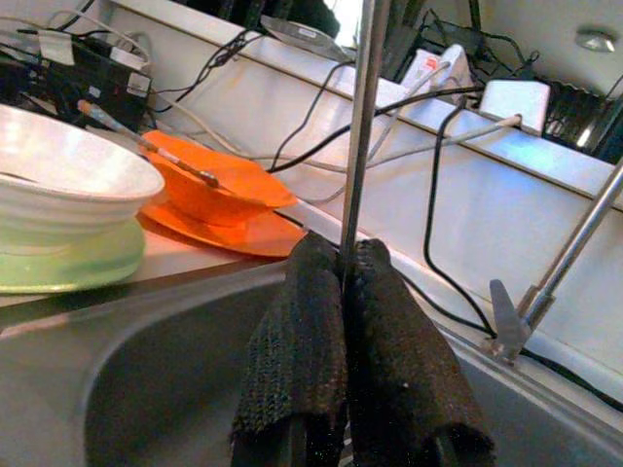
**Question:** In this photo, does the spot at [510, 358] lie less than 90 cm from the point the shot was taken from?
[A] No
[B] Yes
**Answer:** [B]

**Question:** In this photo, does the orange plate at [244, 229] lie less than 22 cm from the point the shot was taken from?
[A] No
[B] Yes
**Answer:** [A]

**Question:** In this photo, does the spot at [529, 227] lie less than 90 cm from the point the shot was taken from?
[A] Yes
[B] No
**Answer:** [A]

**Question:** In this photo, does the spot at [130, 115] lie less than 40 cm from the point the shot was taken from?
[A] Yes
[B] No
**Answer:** [B]

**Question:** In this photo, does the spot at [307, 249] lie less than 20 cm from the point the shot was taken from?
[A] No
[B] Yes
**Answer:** [B]

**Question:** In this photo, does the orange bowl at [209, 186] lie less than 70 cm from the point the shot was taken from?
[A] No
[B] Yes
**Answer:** [B]

